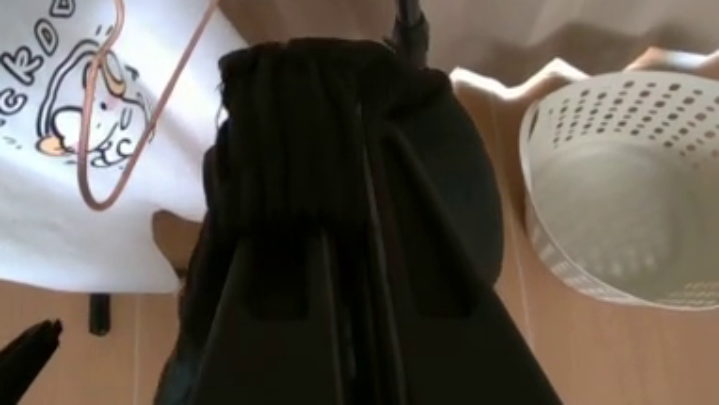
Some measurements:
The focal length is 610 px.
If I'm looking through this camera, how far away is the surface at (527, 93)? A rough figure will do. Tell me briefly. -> The surface at (527, 93) is at a depth of 138 cm.
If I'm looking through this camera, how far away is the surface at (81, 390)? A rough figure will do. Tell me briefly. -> The surface at (81, 390) is at a depth of 133 cm.
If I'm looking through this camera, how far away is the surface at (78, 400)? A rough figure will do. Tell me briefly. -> The surface at (78, 400) is at a depth of 133 cm.
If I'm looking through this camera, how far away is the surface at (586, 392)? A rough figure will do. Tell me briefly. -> The surface at (586, 392) is at a depth of 122 cm.
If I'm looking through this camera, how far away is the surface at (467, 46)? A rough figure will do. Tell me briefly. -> The surface at (467, 46) is at a depth of 126 cm.
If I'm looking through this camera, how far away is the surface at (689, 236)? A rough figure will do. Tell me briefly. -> The surface at (689, 236) is at a depth of 122 cm.
